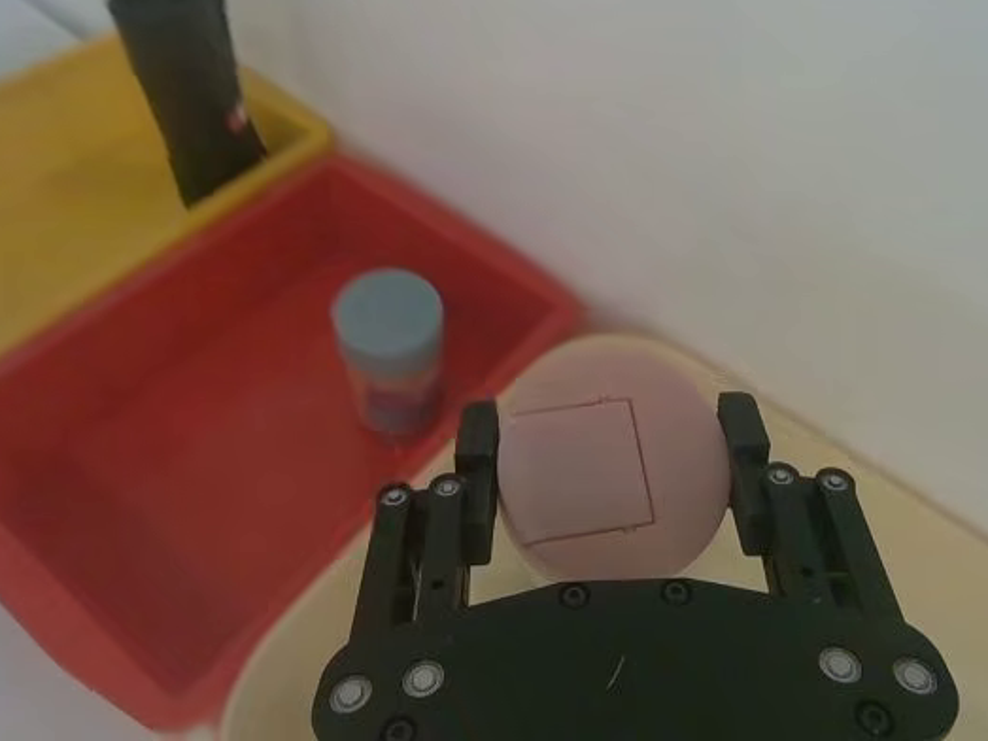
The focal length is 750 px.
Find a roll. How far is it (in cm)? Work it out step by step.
Pixel: (186, 99)
Edge pixels: (146, 97), (237, 62)
Span in pixels = √((237 - 146)² + (97 - 62)²) = 97 px
Actual span ≈ 4.7 cm
Depth = focal length × actual span / span in pixels = 750 × 4.7 / 97 = 36.3 cm
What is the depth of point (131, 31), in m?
0.337
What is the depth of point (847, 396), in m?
0.327
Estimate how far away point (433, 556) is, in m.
0.134
